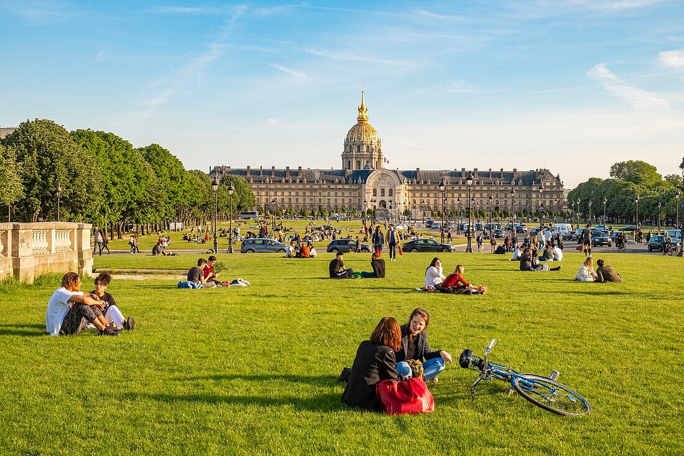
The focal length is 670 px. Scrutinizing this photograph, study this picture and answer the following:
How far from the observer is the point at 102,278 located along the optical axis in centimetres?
1167

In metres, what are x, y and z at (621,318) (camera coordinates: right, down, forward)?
(5.58, 1.80, 13.38)

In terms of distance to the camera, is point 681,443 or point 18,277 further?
point 18,277

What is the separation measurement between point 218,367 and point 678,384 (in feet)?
19.6

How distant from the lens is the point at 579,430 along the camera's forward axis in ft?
22.5

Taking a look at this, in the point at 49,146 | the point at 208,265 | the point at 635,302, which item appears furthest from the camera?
the point at 49,146

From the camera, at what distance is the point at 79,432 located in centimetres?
669

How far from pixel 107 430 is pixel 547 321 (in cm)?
884

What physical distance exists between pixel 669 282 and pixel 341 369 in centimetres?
1580

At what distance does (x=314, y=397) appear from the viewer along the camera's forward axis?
7938mm

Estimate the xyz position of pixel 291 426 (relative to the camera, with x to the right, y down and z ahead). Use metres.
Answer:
(-0.52, 2.06, 6.94)

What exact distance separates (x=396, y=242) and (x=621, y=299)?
16.7 metres

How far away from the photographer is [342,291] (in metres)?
18.0

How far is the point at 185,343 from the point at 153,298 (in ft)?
17.6

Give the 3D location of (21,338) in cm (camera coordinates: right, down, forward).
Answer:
(-522, 179, 1090)

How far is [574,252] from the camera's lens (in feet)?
142

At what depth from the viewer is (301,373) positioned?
29.2ft

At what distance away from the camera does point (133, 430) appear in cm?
671

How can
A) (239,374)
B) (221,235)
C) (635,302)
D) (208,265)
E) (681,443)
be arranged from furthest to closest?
(221,235), (208,265), (635,302), (239,374), (681,443)

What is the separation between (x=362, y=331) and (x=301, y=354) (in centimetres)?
208

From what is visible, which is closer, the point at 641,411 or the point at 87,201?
the point at 641,411

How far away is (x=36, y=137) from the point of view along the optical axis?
4591 centimetres

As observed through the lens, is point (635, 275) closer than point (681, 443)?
No
